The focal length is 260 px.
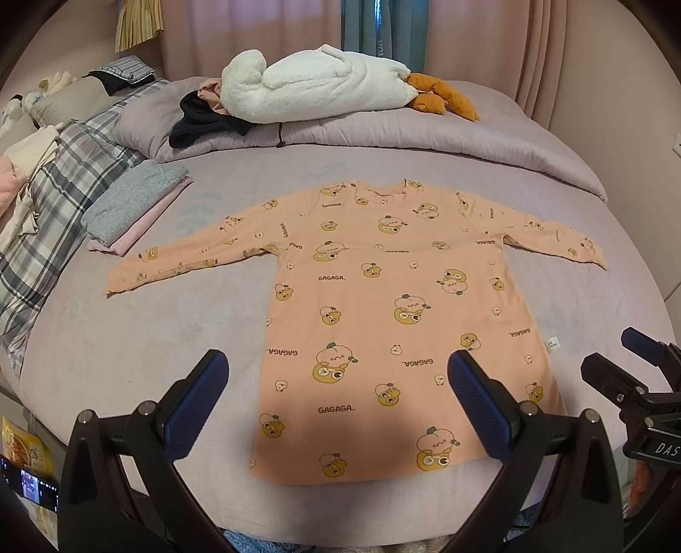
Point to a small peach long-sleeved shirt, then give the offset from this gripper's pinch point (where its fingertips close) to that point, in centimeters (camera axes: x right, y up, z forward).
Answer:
(383, 298), offset (5.2, 1.1, 18.7)

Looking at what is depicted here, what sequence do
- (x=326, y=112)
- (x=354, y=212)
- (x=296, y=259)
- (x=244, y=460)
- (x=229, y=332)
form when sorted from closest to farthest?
(x=244, y=460) < (x=229, y=332) < (x=296, y=259) < (x=354, y=212) < (x=326, y=112)

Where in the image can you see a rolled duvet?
[383, 136]

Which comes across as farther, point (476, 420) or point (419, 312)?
point (419, 312)

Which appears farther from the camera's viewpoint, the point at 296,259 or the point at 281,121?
the point at 281,121

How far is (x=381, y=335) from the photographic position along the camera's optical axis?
11.28 inches

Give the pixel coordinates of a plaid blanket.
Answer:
(47,204)

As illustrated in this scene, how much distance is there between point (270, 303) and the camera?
12.31 inches

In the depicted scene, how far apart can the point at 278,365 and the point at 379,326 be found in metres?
0.122

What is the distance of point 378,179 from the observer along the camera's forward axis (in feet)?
1.613

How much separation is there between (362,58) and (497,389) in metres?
0.764

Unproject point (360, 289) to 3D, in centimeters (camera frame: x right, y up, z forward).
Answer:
(2.4, -1.3, 32.6)

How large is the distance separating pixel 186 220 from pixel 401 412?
47.1 centimetres

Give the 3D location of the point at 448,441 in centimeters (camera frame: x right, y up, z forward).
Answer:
(10.6, -16.1, 20.7)

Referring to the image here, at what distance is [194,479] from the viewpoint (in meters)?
0.175

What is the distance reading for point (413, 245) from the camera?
0.378 m

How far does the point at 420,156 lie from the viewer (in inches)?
22.05

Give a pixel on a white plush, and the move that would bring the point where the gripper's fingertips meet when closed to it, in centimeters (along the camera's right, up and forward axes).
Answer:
[315,89], offset (-5.8, 45.8, 34.3)

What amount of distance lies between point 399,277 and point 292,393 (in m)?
0.196

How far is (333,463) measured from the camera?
198mm

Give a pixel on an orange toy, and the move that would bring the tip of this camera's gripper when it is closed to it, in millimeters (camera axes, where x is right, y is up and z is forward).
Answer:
[442, 96], offset (318, 605, 495)

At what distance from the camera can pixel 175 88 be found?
628 millimetres
